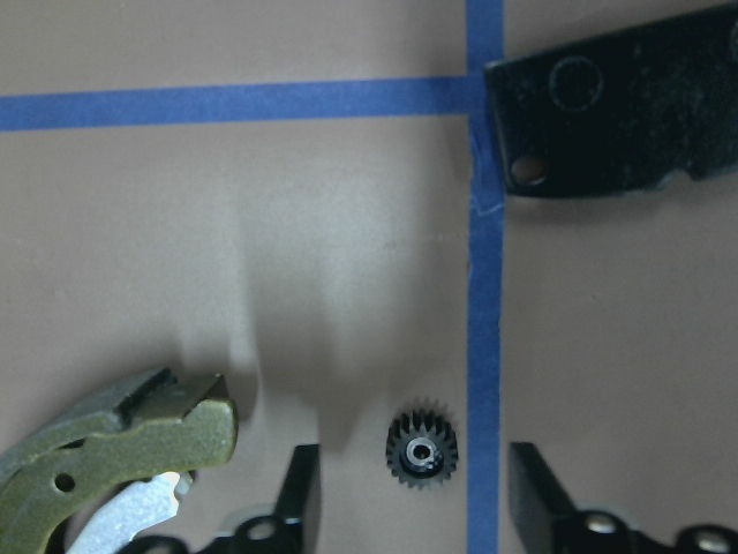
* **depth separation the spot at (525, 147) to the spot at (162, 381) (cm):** 2.6
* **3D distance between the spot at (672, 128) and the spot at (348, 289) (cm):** 9.7
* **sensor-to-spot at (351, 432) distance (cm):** 17.3
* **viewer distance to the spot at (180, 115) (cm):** 15.1
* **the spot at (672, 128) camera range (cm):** 13.8
